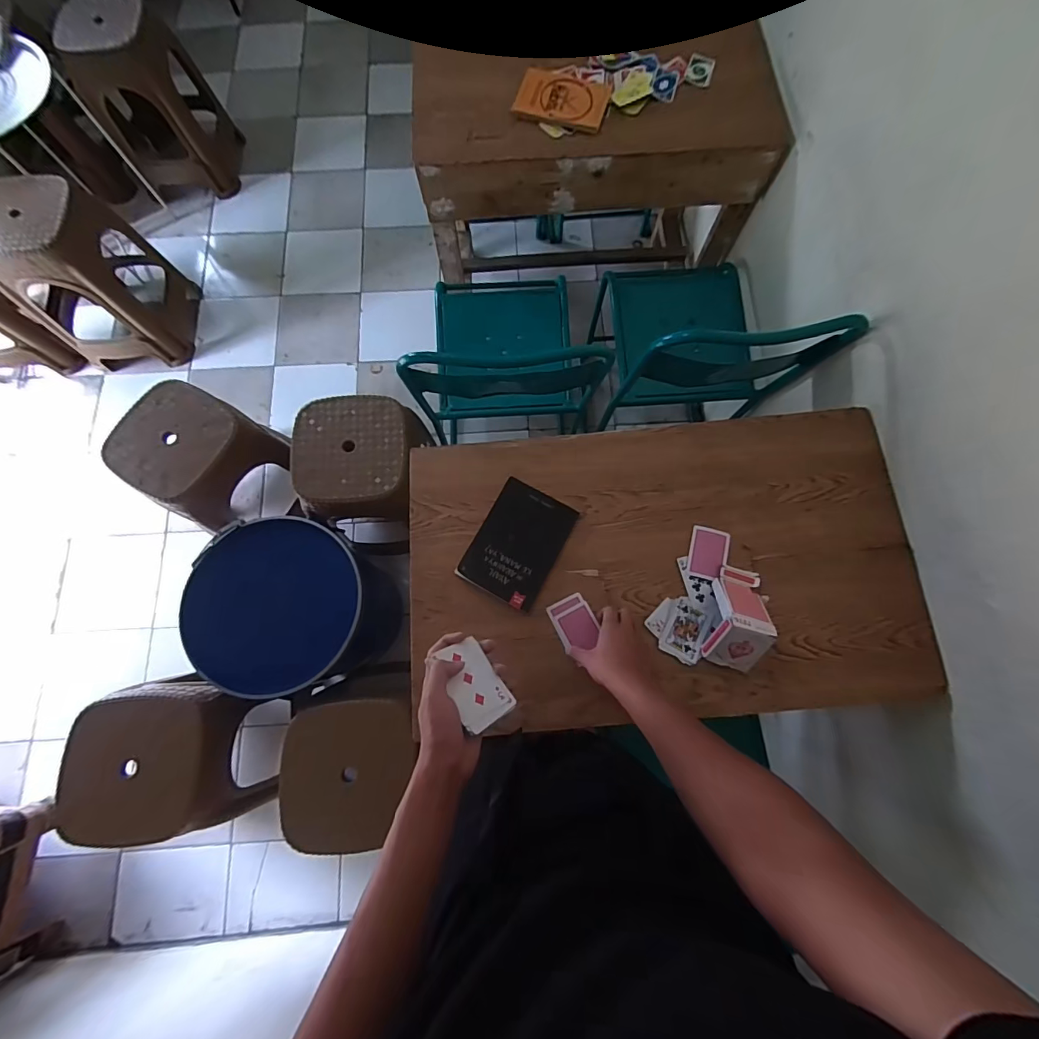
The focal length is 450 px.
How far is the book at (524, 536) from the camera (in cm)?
74.6
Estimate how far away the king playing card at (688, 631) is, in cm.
71.4
